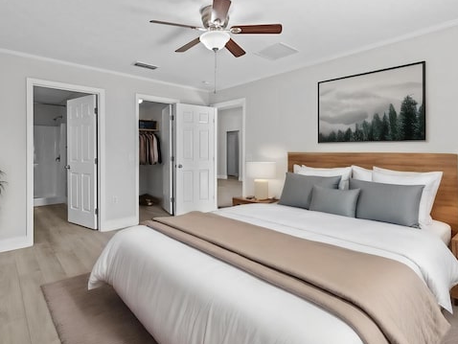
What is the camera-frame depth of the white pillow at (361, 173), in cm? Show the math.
Edge pixels: (351, 171), (372, 175)
True size parallel to the image plane ≈ 22.4 cm
Size in pixels = sqrt((372 - 351)^2 + (175 - 171)^2) = 21 px
Focal length ≈ 280 px
Depth = focal length * true size / size in pixels = 280 * 22.4 / 21 = 298.7 cm
